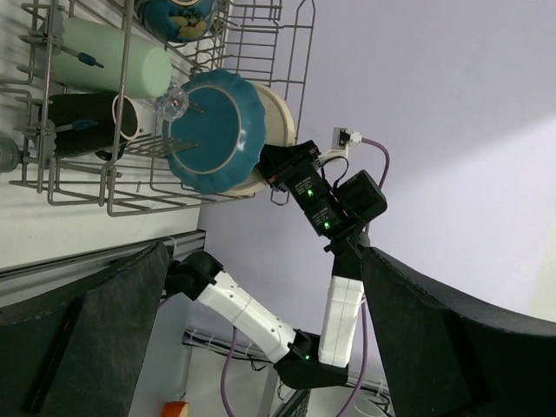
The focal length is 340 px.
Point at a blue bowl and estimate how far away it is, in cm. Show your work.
Pixel: (228, 128)
Edges: (188, 185), (243, 80)
Span in pixels = √((243 − 188)² + (185 − 80)²) = 119 px
Real span ≈ 19.3 cm
Distance from the camera = focal length × real span / span in pixels = 340 × 19.3 / 119 = 55.1 cm
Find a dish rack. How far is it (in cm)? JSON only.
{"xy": [259, 39], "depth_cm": 89.5}
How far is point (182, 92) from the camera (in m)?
0.45
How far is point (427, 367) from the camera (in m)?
0.08
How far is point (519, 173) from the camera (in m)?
0.81
